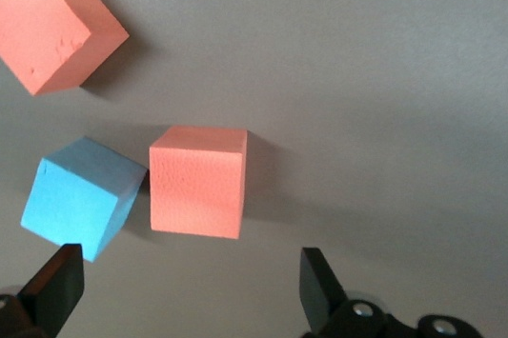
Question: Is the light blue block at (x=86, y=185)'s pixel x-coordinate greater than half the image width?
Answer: no

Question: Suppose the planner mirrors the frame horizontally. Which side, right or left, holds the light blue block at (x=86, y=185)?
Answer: right

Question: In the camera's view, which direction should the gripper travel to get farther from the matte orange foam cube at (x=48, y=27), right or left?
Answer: right

